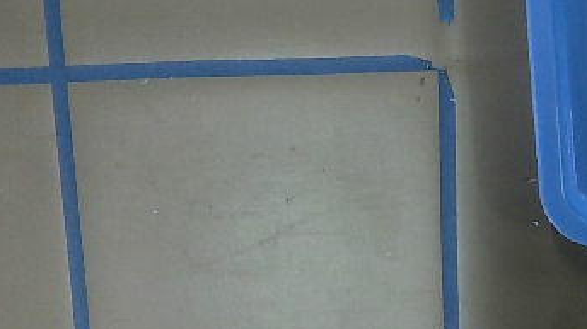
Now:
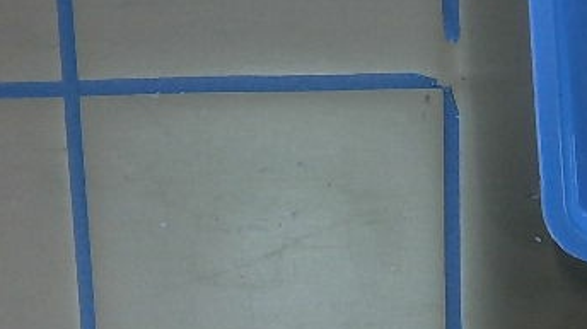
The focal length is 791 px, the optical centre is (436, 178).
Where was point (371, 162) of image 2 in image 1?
[365, 147]
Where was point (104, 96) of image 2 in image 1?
[92, 82]
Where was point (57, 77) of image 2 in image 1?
[43, 63]
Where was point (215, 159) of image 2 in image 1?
[207, 145]
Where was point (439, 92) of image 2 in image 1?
[434, 75]
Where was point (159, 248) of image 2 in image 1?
[151, 235]
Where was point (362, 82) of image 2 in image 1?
[355, 65]
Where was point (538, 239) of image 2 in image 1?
[536, 223]
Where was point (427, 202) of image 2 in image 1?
[423, 186]
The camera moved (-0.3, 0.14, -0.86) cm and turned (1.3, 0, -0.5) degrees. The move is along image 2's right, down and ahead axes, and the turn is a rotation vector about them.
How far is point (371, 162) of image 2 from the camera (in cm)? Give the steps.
Same point in image 1: (365, 147)
Lens distortion: small
Without the rotation = (365, 147) rotated by (-1.3, 0, 0.5) degrees = (365, 164)
Disparity in x = 365 - 371 = -6 px, too small to triangulate
Depth by eye: about 49.7 cm
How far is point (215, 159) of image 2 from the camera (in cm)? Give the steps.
Same point in image 1: (207, 145)
Lens distortion: small
Without the rotation = (207, 145) rotated by (-1.3, 0, 0.5) degrees = (207, 161)
Disparity in x = 207 - 215 = -8 px, too small to triangulate
Depth by eye: about 50.0 cm
